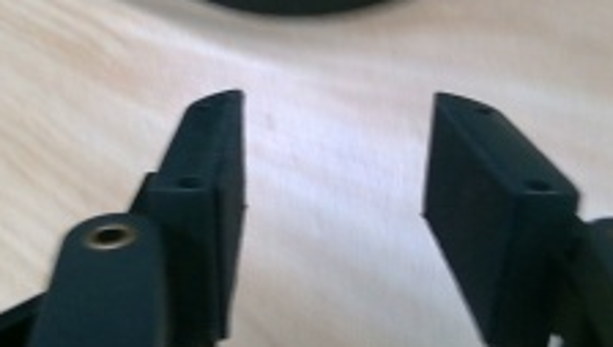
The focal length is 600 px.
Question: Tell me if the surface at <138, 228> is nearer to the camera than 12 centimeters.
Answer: yes

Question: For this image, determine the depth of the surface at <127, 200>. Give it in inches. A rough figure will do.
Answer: around 7 inches

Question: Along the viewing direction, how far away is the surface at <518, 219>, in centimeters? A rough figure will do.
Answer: around 8 centimeters

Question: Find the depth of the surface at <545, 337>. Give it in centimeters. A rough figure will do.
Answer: around 8 centimeters

